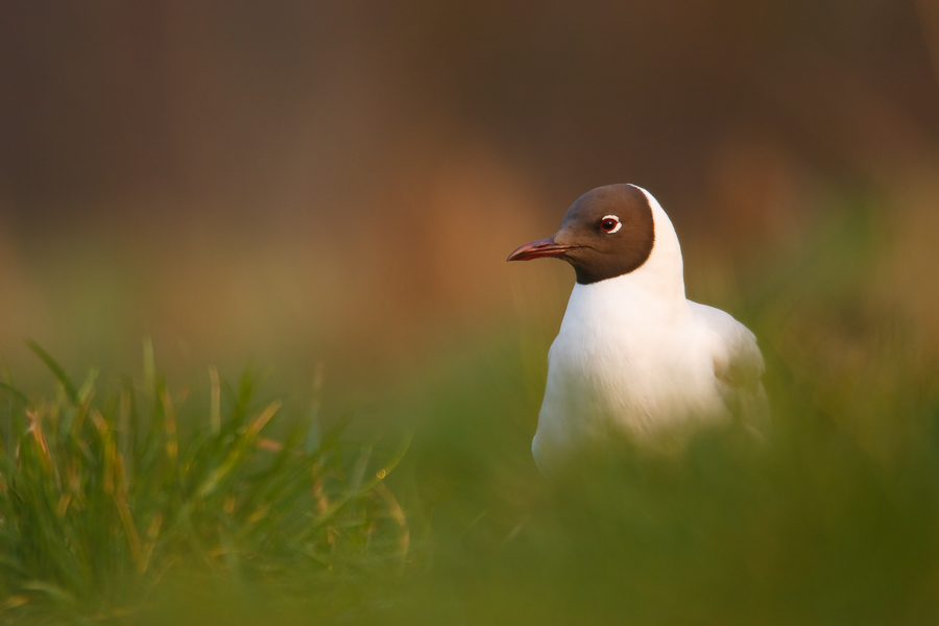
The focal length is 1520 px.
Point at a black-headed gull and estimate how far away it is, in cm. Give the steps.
Location: (635, 335)
Edges: (600, 187), (660, 435)
Size in the image = √((660 - 600)² + (435 - 187)²) = 255 px
True size ≈ 14.5 cm
Distance = focal length × true size / size in the image = 1520 × 14.5 / 255 = 86.4 cm
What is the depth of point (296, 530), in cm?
79.4
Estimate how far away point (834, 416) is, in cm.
68.3
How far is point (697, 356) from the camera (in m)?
0.861
